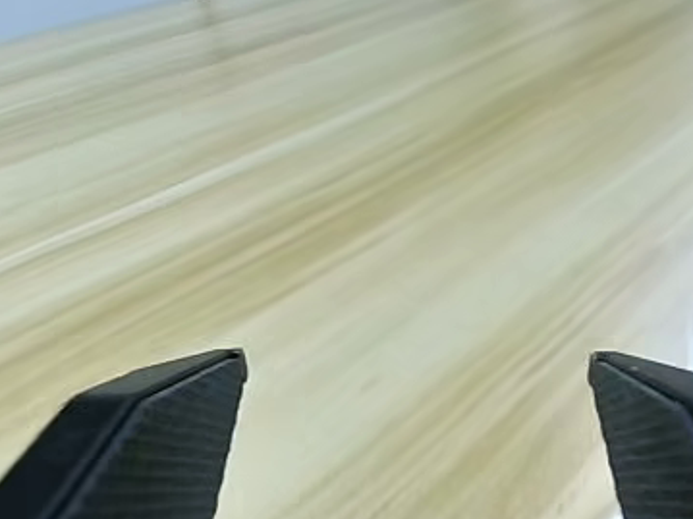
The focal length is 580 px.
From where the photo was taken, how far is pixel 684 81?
1.374 ft

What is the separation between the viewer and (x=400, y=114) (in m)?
0.433

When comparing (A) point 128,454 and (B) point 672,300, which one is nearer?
(A) point 128,454

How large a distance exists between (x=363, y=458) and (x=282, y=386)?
0.049 meters

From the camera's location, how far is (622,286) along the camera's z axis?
0.780 feet

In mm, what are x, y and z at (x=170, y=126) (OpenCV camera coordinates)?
(-124, -94, 465)

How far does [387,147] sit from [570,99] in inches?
5.60

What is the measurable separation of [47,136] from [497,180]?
0.337m

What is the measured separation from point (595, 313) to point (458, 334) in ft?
0.187

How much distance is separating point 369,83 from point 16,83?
336mm

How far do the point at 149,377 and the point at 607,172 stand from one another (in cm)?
30.4

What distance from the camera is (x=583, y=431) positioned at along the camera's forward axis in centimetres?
17.8

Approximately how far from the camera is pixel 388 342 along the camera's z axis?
231mm

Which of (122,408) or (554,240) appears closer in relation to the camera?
(122,408)

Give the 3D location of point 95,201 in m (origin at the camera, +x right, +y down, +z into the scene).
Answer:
(-0.144, -0.031, 0.376)

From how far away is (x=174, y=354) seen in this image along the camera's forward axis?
24.6 cm

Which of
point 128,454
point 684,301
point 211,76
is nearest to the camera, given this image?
point 128,454

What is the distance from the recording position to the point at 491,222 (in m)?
0.296

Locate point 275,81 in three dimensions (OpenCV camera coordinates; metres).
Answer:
(-0.056, -0.145, 0.526)

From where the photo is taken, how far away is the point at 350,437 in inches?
7.66

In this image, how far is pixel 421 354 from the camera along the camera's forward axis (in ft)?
0.730

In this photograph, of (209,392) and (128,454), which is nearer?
(128,454)

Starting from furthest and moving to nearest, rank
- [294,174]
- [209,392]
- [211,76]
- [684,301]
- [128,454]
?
[211,76] → [294,174] → [684,301] → [209,392] → [128,454]
